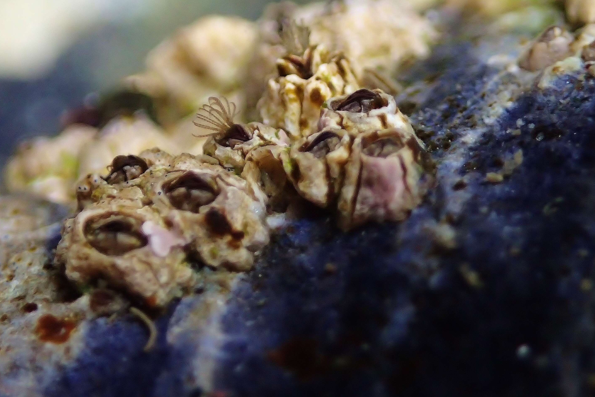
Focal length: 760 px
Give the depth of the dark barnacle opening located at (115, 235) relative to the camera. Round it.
3 centimetres.
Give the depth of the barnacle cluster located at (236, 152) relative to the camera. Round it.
4 centimetres.
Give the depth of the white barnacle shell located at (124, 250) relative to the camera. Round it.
3 centimetres.
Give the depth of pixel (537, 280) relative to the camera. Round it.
3 centimetres.
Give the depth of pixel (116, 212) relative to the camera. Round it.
3 centimetres.
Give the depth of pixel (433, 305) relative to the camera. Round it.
3 centimetres.
